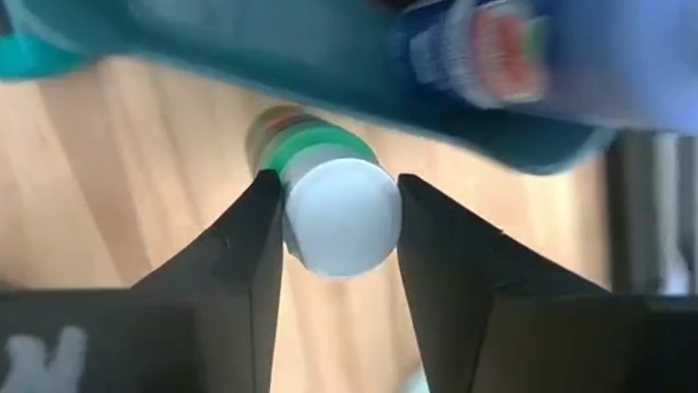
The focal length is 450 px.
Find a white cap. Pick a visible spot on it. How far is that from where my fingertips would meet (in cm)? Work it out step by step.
Where the fingertips would meet: at (349, 221), depth ≈ 10.9 cm
White cap: at (344, 199), depth ≈ 9.2 cm
Forward = object depth − fingertip depth = 9.2 − 10.9 = -1.7 cm
Right of the fingertips ≈ -0.3 cm
Down from the fingertips ≈ -0.7 cm
Total distance = √(forward² + right² + down²) = √((-1.7)² + (-0.3)² + (-0.7)²) = 1.9 cm
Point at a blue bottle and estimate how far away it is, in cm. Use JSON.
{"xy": [598, 36], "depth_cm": 9.2}
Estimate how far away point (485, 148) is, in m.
0.15
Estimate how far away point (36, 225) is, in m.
0.20
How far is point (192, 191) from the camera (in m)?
0.21
